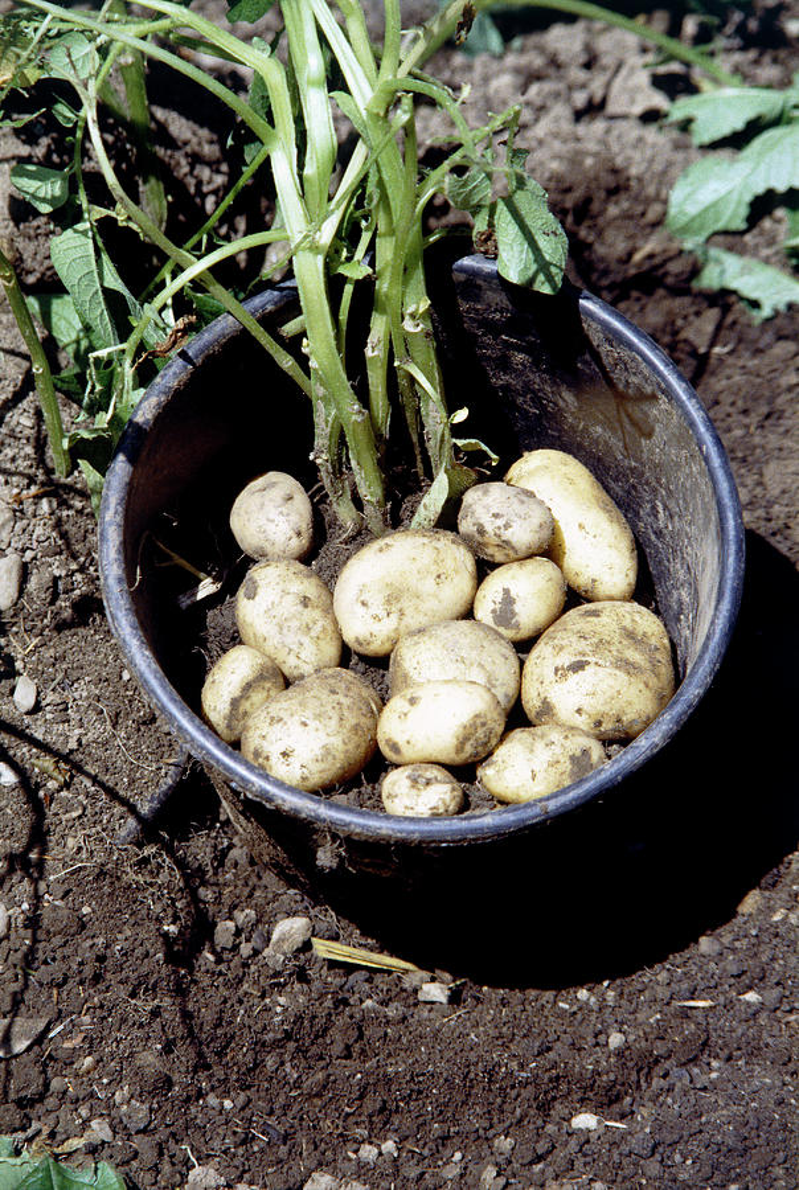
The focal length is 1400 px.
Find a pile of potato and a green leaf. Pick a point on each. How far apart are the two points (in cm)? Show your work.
Pile of potato: pixel (443, 644), depth ~ 66.5 cm
Green leaf: pixel (529, 239), depth ~ 67.3 cm
Offset in the image plane ~ 19.8 cm
Depth offset = 67.3 - 66.5 = 0.8 cm
Distance = sqrt(offset in the image plane**2 + depth offset**2) = sqrt(19.8**2 + 0.8**2) = 19.8 cm
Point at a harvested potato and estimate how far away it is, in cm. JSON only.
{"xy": [599, 671], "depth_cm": 65.4}
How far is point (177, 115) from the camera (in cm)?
82.7
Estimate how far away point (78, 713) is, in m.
0.76
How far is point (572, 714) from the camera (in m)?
0.66
